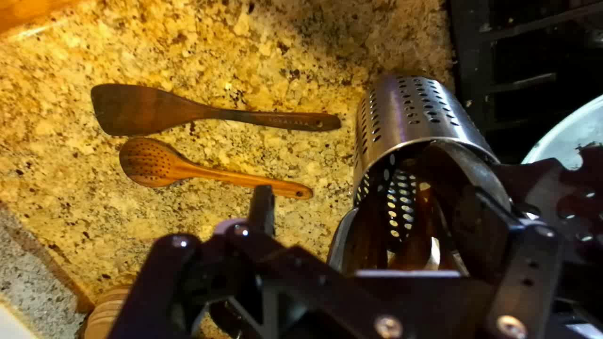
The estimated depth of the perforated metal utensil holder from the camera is 291 mm.
